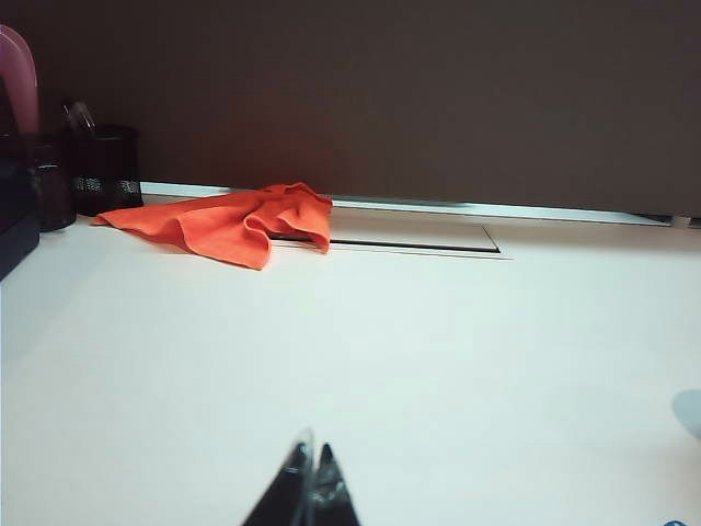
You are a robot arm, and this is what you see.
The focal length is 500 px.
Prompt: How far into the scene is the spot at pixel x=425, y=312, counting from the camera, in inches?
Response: 18.6 inches

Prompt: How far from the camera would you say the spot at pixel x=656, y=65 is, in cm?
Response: 63.4 centimetres

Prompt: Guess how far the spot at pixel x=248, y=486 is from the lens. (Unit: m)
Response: 0.286 metres

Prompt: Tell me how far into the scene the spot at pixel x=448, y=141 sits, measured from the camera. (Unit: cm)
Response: 67.4 centimetres

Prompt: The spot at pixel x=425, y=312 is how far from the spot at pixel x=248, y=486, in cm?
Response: 24.0 centimetres

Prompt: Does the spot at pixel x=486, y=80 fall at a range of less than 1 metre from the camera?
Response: yep

